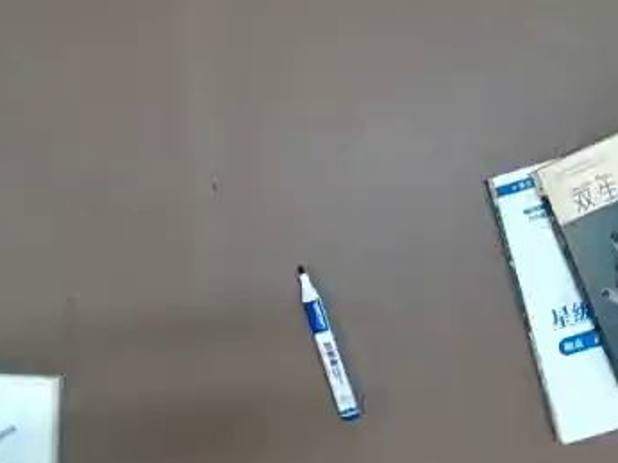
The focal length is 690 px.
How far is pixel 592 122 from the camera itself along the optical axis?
0.586 meters

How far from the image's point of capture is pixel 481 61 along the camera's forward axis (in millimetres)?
587

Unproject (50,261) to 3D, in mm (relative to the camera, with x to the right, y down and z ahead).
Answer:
(-216, 26, 589)

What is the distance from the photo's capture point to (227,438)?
1.927ft

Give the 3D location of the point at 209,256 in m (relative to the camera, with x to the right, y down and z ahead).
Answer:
(-0.083, 0.022, 0.588)

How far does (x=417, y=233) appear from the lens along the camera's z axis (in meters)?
0.587

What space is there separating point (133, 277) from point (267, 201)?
5.12 inches

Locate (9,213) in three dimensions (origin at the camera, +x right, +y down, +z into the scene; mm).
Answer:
(-250, -14, 590)

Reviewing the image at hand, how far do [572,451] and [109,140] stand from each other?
0.478m

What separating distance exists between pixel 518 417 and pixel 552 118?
10.18 inches

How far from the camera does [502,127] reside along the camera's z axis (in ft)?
1.924

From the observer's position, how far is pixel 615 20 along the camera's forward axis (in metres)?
0.587

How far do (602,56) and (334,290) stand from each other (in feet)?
0.993

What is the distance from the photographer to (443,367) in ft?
1.922

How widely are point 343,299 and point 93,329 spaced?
0.213 m

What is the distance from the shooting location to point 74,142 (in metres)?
0.590

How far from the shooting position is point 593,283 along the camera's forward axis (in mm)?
565

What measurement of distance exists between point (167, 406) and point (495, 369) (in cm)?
28.4
